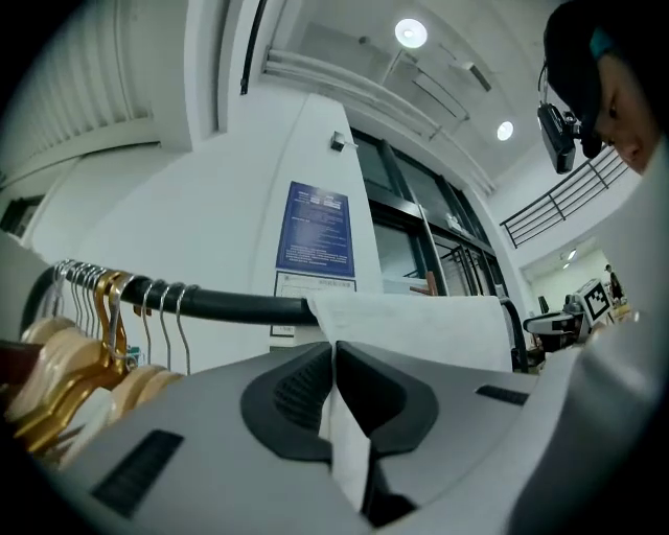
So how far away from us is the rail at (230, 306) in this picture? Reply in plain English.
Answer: Roughly 11.3cm from the viewpoint.
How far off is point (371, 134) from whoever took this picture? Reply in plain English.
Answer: 230.6cm from the camera.
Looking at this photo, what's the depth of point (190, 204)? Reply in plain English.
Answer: About 49.5cm from the camera.
